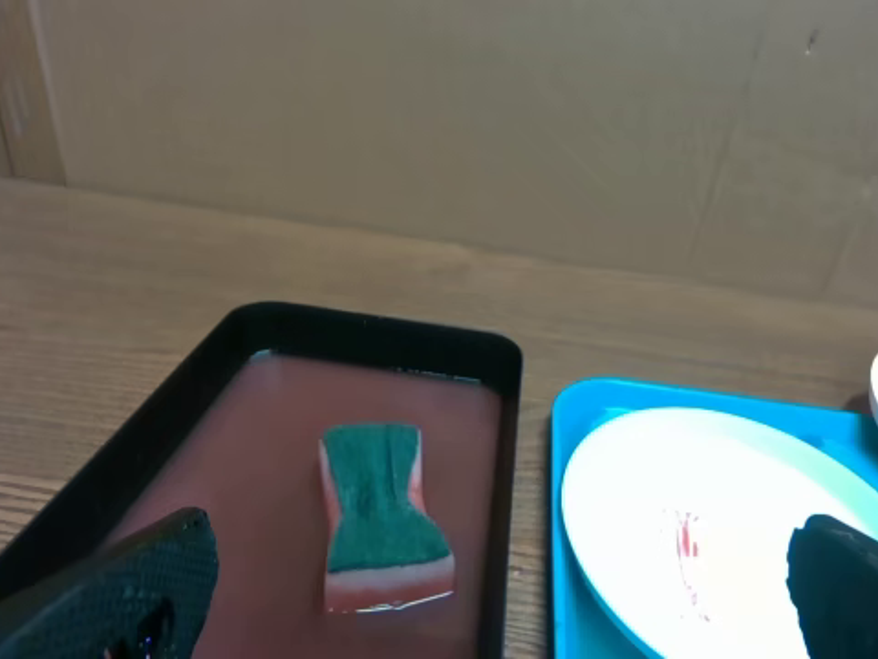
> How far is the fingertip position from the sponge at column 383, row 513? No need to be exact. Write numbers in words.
One hundred ninety millimetres
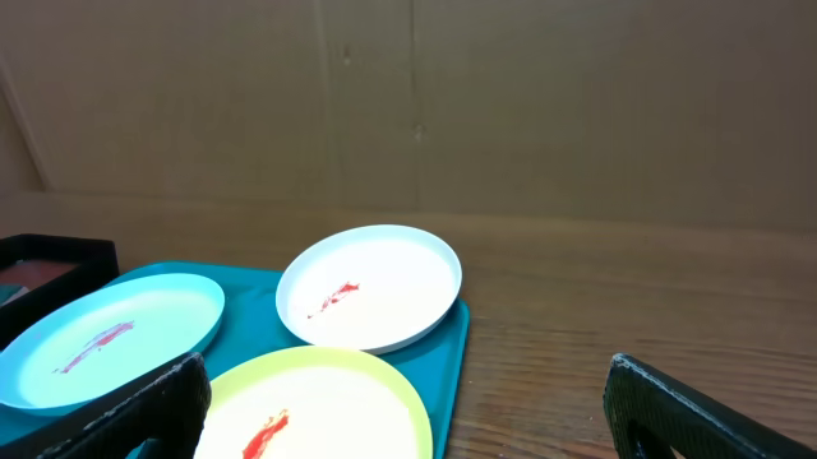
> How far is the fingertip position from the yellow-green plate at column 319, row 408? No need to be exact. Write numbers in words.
Two hundred forty-four millimetres
